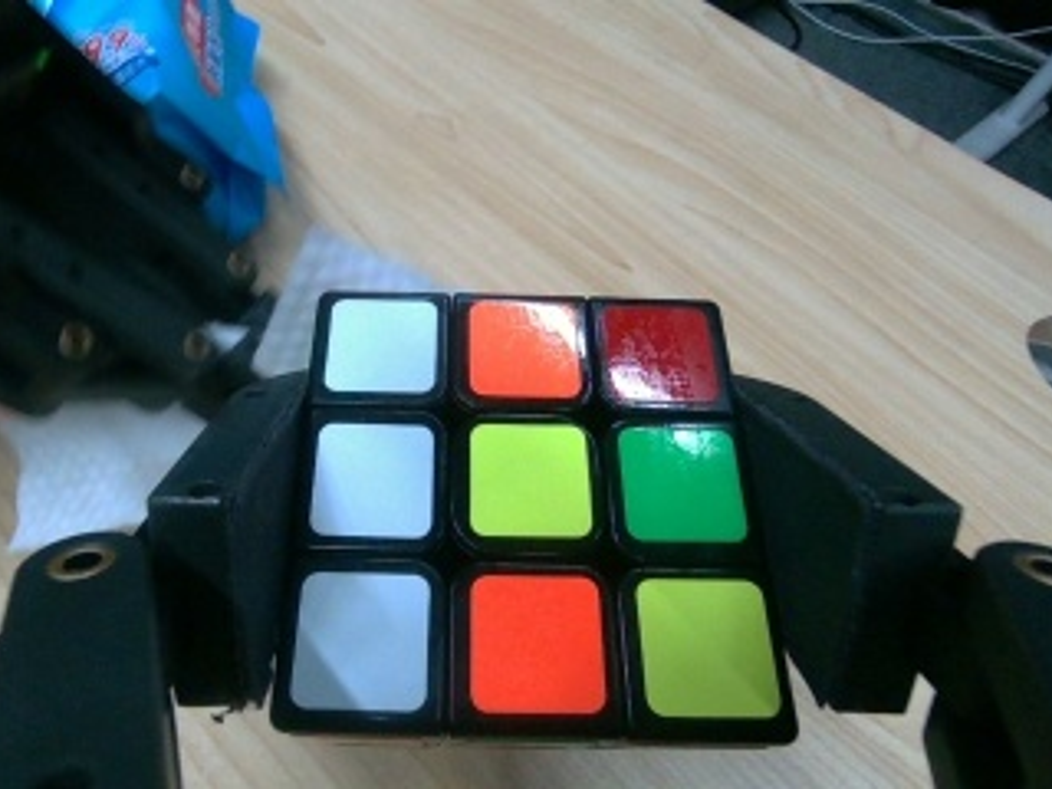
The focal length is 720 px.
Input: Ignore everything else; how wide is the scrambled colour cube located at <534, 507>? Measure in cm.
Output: 4.9 centimeters
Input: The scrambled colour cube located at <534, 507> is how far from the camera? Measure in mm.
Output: 76 millimeters
